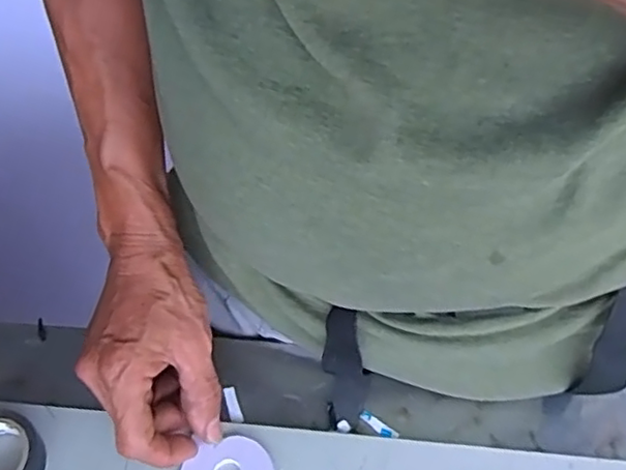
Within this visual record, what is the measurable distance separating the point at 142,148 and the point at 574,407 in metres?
0.31

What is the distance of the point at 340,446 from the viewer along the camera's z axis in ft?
1.30

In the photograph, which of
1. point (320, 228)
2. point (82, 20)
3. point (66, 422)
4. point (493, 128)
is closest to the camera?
point (493, 128)

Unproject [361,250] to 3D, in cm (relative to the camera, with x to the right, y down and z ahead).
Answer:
(1.9, 0.6, 27.2)

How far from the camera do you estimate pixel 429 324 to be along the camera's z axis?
1.134 ft

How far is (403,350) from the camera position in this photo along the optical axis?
0.37m

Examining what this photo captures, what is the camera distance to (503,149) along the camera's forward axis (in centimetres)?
23.2

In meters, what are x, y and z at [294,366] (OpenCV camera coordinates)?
(-0.014, 0.089, 0.436)

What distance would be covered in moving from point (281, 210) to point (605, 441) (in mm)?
264

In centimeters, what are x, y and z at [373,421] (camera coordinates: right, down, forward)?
(3.6, 11.7, 40.9)

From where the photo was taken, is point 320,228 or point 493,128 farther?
point 320,228

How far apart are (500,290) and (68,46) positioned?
0.27 meters

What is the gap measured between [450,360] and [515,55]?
194 mm

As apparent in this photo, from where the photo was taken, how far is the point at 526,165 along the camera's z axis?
23.1 cm

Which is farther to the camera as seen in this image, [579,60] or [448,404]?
[448,404]

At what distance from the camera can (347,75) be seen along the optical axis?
0.23 meters

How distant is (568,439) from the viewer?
1.340ft

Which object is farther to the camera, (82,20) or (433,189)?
(82,20)

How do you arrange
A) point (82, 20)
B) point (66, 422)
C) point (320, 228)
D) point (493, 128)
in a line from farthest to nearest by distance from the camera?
point (66, 422) > point (82, 20) > point (320, 228) > point (493, 128)

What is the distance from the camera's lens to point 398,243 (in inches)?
10.39

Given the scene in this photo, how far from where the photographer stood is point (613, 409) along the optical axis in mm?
419

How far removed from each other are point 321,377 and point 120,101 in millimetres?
219

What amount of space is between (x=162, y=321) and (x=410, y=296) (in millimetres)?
147
